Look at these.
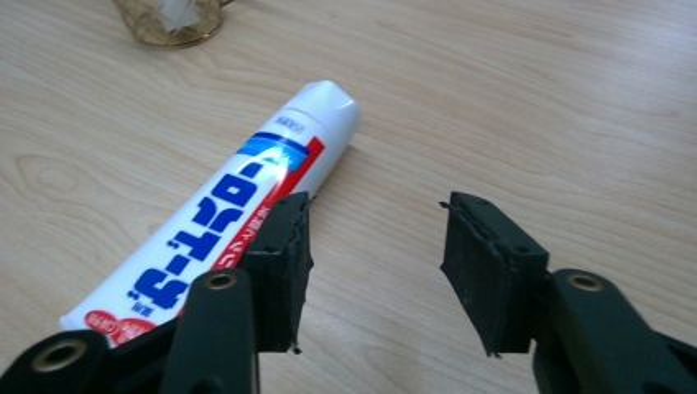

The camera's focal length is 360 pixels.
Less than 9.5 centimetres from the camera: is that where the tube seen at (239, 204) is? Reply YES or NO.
NO
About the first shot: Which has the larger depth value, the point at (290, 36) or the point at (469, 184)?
The point at (290, 36) is further.
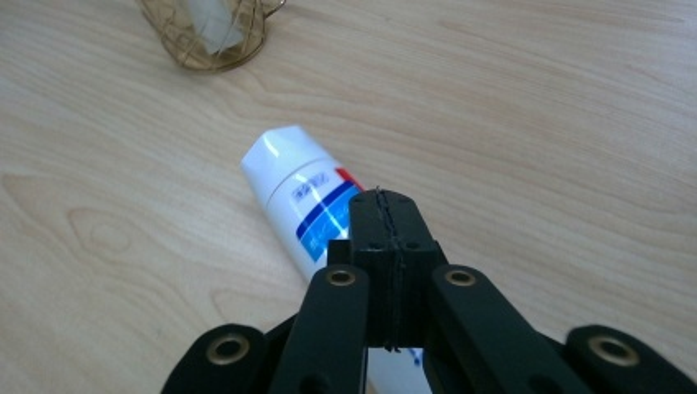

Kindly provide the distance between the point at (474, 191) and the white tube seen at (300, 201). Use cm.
Roughly 9 centimetres in a straight line.
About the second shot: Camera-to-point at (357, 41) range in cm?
24 centimetres from the camera.
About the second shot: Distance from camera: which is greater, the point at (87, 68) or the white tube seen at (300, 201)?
The point at (87, 68), it's more distant.
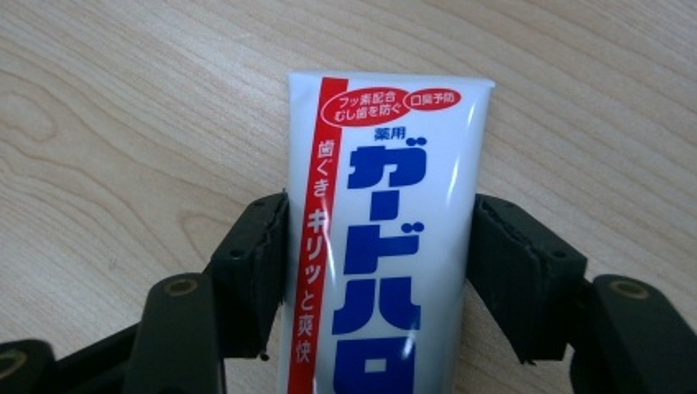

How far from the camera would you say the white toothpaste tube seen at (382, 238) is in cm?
Estimated at 9 centimetres.
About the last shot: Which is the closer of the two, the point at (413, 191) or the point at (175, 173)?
Should be the point at (413, 191).
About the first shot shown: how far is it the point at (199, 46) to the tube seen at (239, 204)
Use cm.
17 centimetres or so.
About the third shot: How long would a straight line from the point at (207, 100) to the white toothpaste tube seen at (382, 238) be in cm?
It comes to 7 centimetres.
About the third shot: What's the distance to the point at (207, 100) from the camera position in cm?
The point at (207, 100) sits about 12 centimetres away.
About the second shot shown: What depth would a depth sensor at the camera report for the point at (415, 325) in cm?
Approximately 8 centimetres.
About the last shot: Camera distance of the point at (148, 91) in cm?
Depth: 12 centimetres.
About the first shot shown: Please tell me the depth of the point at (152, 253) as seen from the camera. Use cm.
Around 14 centimetres.
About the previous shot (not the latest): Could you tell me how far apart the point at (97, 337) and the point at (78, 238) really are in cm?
I'd say 5 centimetres.
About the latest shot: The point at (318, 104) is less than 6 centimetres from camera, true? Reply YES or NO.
NO
